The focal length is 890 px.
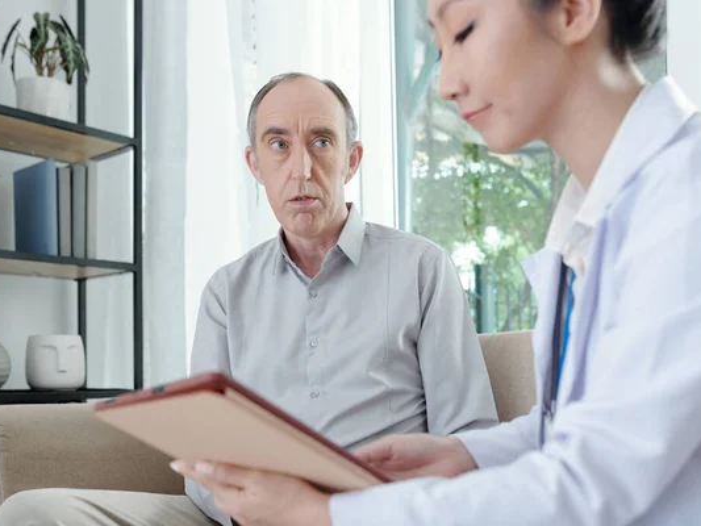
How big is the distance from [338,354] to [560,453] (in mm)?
1076

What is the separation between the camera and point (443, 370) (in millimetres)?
1648

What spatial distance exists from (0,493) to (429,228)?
5.00 feet

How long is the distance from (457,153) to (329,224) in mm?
969

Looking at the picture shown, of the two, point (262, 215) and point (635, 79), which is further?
point (262, 215)

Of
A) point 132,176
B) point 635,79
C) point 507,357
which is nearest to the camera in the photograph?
point 635,79

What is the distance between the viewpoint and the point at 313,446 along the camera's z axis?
0.66 metres

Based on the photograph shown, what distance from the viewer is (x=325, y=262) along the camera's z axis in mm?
1776

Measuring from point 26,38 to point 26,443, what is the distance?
1755 mm

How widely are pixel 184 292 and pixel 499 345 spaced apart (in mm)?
1358

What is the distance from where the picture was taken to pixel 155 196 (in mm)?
2900

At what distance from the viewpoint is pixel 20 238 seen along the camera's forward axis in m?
2.60

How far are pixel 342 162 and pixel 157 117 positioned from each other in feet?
4.13

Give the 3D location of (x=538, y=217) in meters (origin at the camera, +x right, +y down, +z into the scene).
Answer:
(0.54, -0.13, 2.57)

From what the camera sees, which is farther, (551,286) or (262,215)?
(262,215)

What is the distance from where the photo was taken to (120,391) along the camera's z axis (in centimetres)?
269

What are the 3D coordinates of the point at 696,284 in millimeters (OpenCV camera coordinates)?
(239, 15, 619)

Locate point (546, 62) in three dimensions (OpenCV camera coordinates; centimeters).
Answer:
(17, -17, 76)

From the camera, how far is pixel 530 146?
259 cm

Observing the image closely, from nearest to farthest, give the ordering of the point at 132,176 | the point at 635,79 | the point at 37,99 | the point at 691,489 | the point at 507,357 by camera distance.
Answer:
the point at 691,489, the point at 635,79, the point at 507,357, the point at 37,99, the point at 132,176

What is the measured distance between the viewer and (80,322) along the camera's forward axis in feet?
9.60

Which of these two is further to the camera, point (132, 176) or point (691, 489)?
point (132, 176)

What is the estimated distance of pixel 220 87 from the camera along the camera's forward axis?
2862 mm
